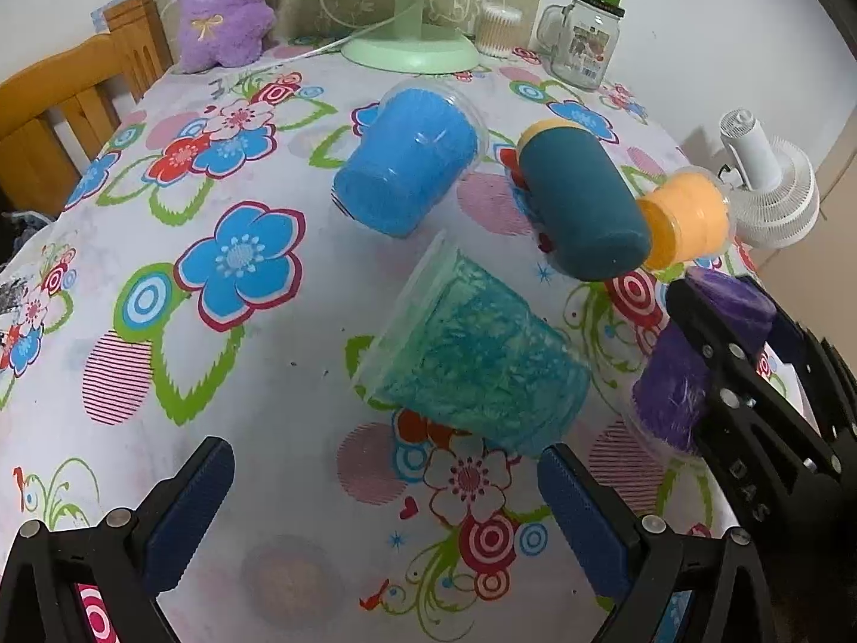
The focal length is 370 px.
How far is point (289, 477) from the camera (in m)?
0.15
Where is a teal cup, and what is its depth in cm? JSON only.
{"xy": [475, 361], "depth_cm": 11.8}
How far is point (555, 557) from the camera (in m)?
0.14
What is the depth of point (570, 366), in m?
0.13
